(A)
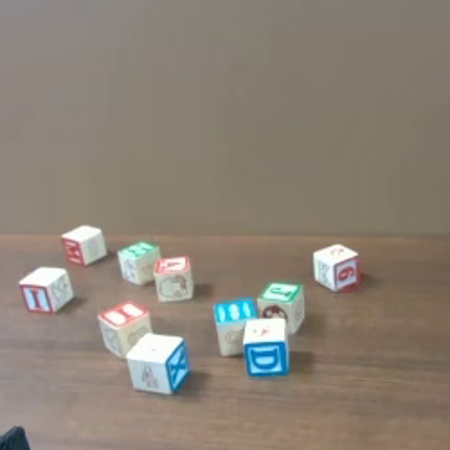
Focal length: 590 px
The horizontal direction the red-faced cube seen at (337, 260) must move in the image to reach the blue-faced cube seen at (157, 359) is left.
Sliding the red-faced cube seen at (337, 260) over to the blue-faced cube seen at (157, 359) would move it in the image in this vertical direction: down.
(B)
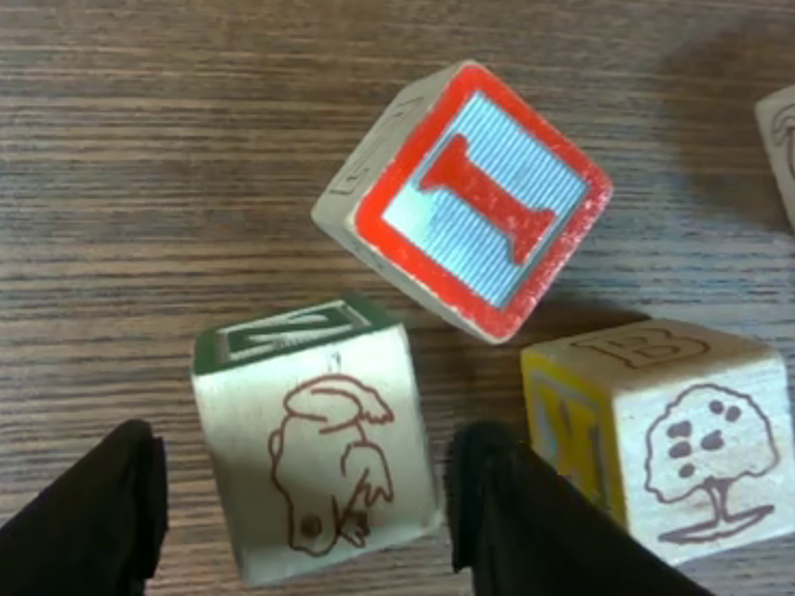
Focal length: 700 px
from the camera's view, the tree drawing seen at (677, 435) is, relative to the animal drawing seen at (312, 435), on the right.
